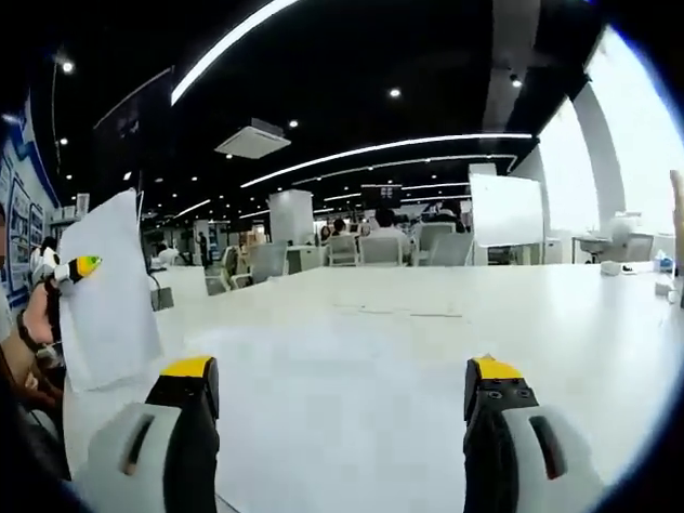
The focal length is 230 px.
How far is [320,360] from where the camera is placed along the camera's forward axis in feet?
0.93

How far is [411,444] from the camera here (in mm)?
128

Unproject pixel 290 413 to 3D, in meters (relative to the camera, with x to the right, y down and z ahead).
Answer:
(-0.049, 0.151, 0.177)

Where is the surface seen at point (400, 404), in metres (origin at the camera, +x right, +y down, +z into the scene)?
(0.057, 0.143, 0.182)

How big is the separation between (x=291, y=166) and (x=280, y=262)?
303.7cm

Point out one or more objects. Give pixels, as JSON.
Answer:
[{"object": "table", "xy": [557, 312]}]

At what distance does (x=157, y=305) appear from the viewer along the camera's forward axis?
1.42 m

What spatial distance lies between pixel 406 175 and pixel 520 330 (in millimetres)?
5748

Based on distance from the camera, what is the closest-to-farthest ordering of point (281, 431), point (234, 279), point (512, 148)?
point (281, 431)
point (234, 279)
point (512, 148)

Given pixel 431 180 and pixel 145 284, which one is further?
pixel 431 180

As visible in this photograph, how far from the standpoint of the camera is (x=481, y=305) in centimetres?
41.8

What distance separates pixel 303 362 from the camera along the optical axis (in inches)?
11.10

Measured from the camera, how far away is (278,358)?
29.1 cm

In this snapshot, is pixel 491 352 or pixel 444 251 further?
pixel 444 251

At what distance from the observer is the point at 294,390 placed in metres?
0.22

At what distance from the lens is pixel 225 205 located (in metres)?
4.88

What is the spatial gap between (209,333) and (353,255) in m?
3.36

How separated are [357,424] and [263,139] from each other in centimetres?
358.6
